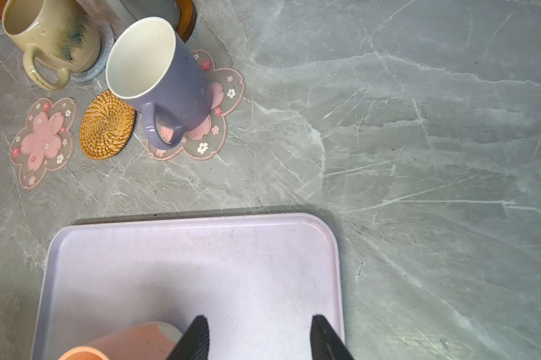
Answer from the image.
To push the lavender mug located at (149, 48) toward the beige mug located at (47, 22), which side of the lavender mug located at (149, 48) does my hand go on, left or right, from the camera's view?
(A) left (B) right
B
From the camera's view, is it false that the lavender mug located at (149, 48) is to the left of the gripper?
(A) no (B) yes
A
